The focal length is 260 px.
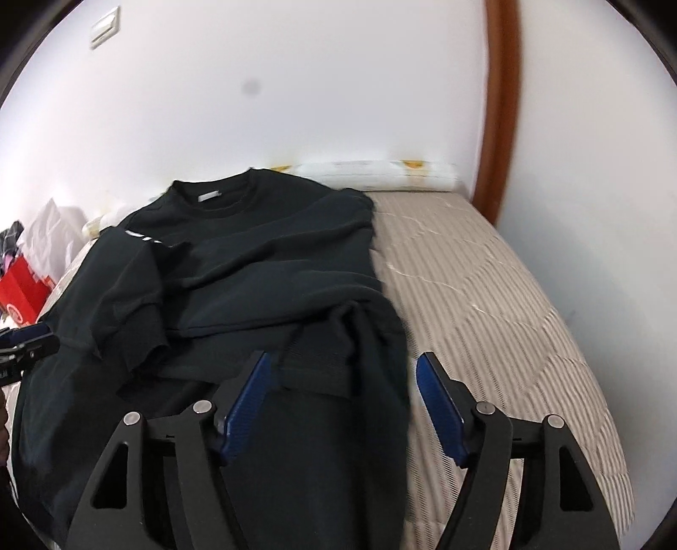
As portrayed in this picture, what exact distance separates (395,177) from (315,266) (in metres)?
0.246

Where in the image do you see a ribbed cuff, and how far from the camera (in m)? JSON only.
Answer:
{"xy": [317, 374], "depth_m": 0.181}

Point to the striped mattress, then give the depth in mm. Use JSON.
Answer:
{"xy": [486, 296], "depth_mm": 259}

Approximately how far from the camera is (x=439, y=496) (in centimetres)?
12.8

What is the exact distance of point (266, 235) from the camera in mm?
324

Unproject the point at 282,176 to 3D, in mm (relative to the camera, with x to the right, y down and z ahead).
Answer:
(-98, -174, 383)

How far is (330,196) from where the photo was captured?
353 millimetres

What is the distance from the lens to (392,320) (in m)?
0.217

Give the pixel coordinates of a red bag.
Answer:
(21, 292)

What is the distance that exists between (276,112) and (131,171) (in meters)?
0.330

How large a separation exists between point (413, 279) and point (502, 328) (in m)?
0.110

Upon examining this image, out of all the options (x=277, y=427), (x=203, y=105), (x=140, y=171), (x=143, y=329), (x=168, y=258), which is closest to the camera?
(x=277, y=427)

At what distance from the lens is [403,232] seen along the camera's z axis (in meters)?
0.345

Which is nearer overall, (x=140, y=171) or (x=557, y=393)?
(x=557, y=393)

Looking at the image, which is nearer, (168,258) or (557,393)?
(557,393)

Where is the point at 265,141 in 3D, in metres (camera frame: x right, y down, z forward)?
(-0.138, -0.254, 0.396)

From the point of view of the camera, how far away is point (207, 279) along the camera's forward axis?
25.9 cm

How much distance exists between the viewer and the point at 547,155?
0.303 meters

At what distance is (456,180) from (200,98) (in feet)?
1.582

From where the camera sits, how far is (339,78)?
0.336 meters

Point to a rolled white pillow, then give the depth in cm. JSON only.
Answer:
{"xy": [381, 176], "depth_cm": 41.2}
